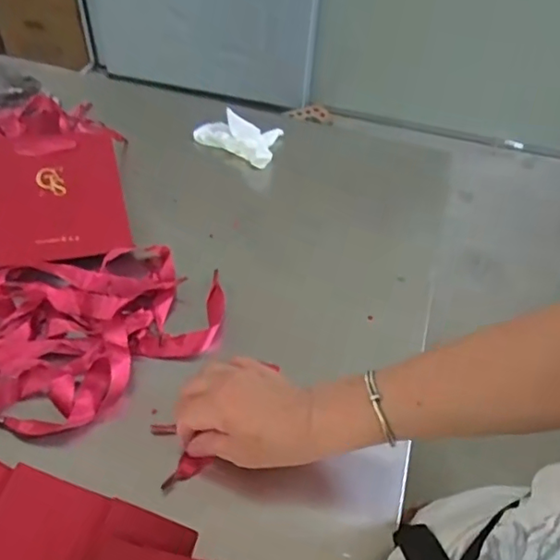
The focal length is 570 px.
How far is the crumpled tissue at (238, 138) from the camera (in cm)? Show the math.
Endpoints: (197, 127), (272, 159)
Physical size ≈ 10.3 cm
Size in pixels = √((272 - 197)² + (159 - 127)²) = 82 px
Depth = focal length × physical size / size in pixels = 570 × 10.3 / 82 = 71.6 cm
